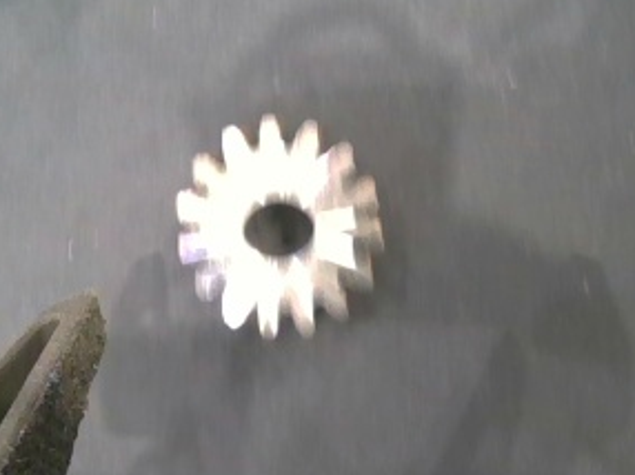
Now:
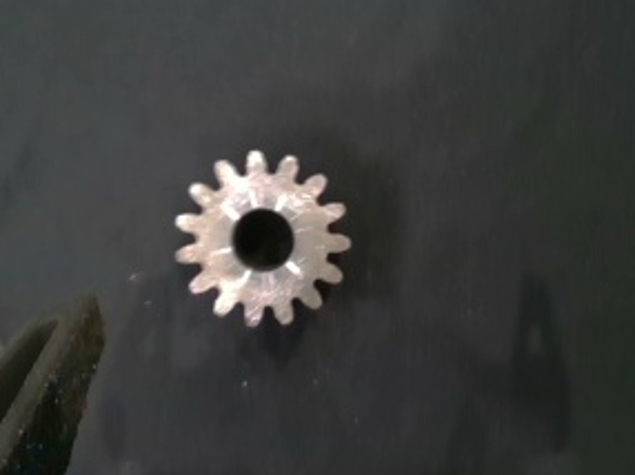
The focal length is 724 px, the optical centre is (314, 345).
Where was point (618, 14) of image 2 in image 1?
out of view
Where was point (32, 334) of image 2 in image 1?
on the gripper
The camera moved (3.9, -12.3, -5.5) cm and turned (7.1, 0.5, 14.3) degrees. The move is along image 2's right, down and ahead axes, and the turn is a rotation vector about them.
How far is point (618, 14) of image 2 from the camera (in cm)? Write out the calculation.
Same point in image 1: out of view, so can't triangulate
Depth by eye ≈ 18.7 cm
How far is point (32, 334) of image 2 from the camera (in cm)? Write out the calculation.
Same point in image 1: it moves with the camera, so can't triangulate
Depth by eye ≈ 11.2 cm
